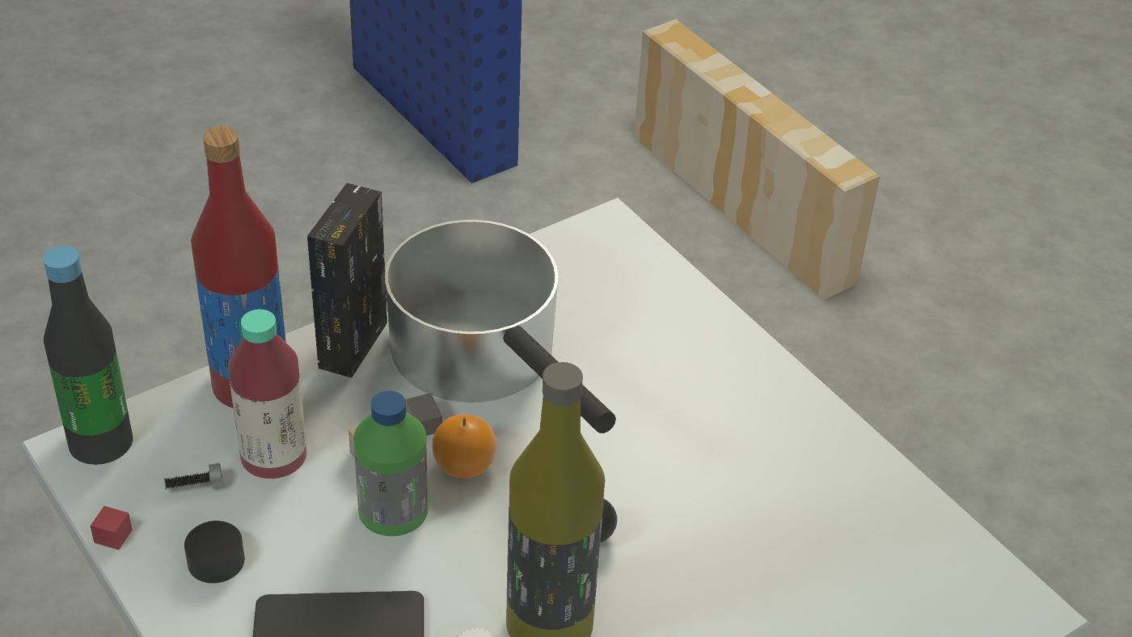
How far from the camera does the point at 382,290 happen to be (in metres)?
1.695

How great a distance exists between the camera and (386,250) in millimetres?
2941

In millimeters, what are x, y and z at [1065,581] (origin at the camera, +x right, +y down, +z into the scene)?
(728, 384, 2455)

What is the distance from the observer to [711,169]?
302.7 cm

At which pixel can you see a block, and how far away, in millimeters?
(111, 528), 1490 millimeters

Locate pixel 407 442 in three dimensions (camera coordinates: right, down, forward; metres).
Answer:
(-0.138, 0.108, 1.465)

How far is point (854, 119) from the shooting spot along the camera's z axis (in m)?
3.284

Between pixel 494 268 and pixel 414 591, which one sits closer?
pixel 414 591

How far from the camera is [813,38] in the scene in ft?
11.449

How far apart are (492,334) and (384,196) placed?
4.908 ft

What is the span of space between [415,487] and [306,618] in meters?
0.149

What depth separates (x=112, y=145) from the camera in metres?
3.129

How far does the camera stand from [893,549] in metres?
1.540

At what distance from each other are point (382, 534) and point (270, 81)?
193.7cm

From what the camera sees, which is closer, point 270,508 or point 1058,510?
point 270,508

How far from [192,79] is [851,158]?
1322 millimetres

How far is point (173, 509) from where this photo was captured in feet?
5.055

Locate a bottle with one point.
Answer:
(231, 259)

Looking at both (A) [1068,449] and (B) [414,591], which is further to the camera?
(A) [1068,449]
